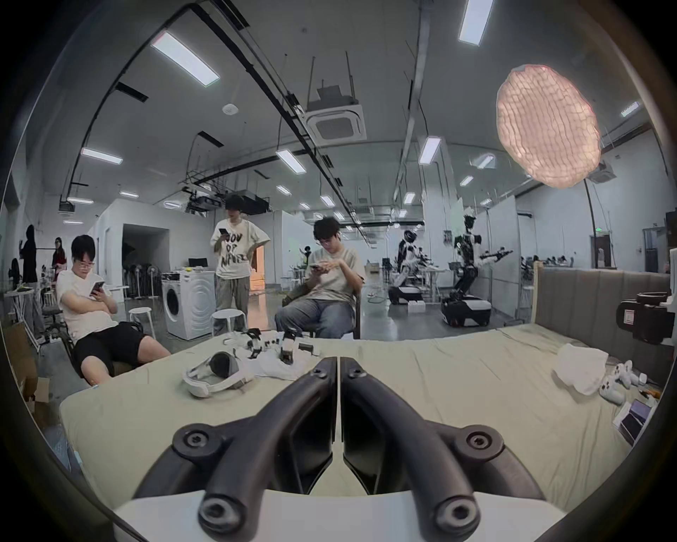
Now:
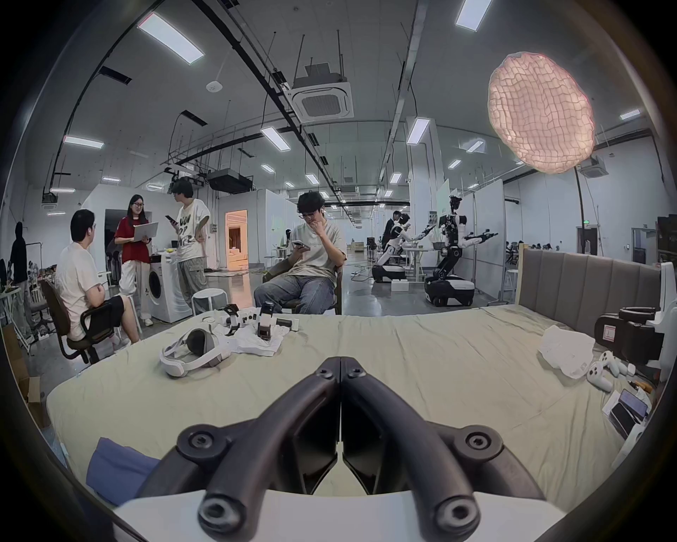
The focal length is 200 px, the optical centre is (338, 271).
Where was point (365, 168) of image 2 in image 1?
[378, 188]
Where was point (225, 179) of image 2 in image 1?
[242, 200]
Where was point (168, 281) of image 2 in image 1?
[186, 299]
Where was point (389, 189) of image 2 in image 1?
[403, 209]
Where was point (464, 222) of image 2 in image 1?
[479, 241]
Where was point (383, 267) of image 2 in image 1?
[399, 289]
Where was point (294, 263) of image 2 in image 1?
[313, 286]
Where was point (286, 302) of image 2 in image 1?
[306, 325]
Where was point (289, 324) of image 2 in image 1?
[310, 348]
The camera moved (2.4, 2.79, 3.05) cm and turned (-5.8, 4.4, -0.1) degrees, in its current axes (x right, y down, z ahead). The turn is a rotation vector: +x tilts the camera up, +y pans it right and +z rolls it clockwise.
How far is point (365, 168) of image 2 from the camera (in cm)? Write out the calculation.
Match in image 1: (378, 188)
Lens distortion: too large to triangulate
Depth ≈ 752.8 cm
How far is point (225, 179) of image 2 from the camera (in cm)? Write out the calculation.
Match in image 1: (242, 200)
Lens distortion: too large to triangulate
Depth ≈ 561.7 cm
